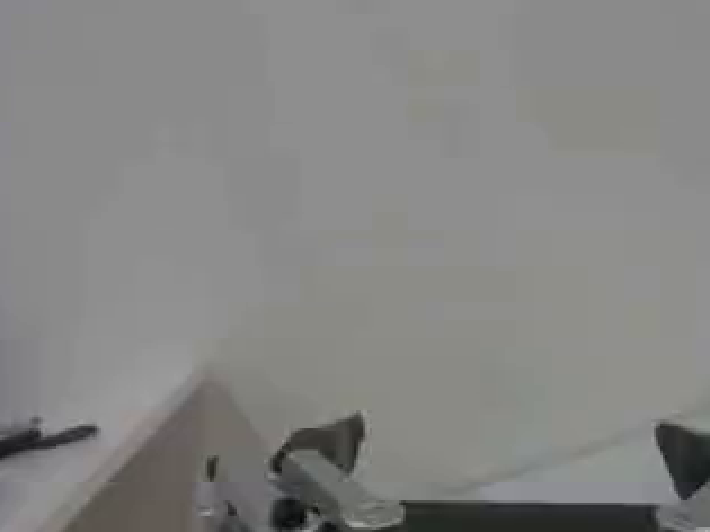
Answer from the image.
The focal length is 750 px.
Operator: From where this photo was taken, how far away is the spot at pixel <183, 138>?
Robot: Somewhere near 706 mm.
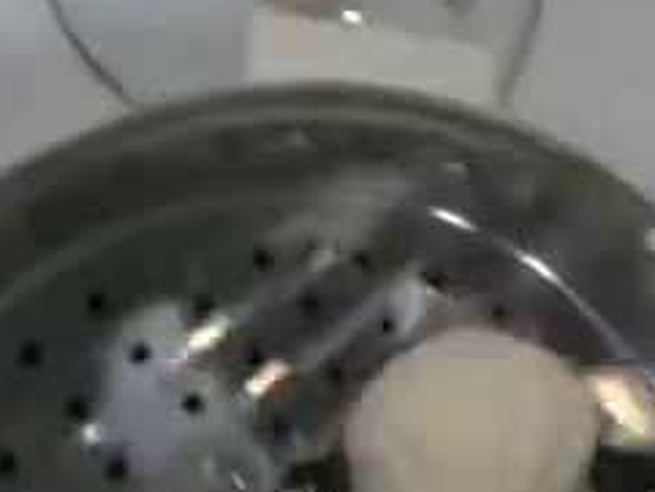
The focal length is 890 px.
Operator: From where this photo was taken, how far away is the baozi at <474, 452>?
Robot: Somewhere near 185 mm.
